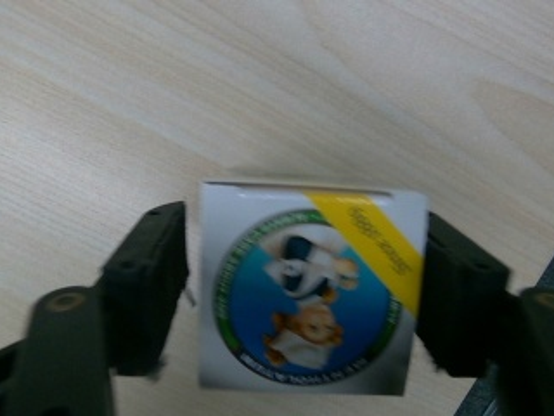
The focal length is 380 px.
What's the z-distance of the small white box at x=310, y=290 from the camera? Answer in meters. Tell me briefly.
The camera is separated from the small white box at x=310, y=290 by 0.096 m.
Looking at this photo, is point x=198, y=117 or point x=397, y=305 farther from where the picture was taken? Tell me briefly.
Seen from the camera, of point x=198, y=117 and point x=397, y=305 the further one is point x=198, y=117.
Which lies at the greater depth: point x=480, y=52 or point x=340, y=281? Tell me briefly.
Depth comparison of point x=480, y=52 and point x=340, y=281: the farther is point x=480, y=52.
Depth to point x=454, y=113, please. Answer in meters. Tell me briefly.
The distance between the lens and point x=454, y=113 is 0.138 m.
